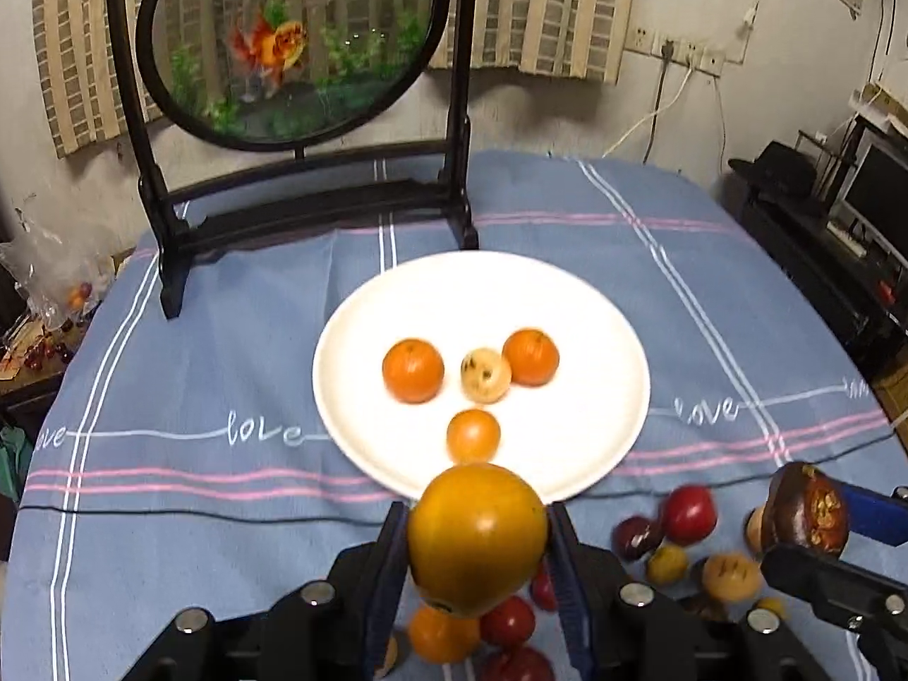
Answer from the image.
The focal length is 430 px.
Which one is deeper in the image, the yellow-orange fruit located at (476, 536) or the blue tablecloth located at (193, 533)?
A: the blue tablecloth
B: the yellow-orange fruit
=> A
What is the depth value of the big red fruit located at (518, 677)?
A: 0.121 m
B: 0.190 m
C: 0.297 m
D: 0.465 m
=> B
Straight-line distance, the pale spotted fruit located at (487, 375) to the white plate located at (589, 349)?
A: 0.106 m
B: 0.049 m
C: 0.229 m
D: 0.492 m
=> A
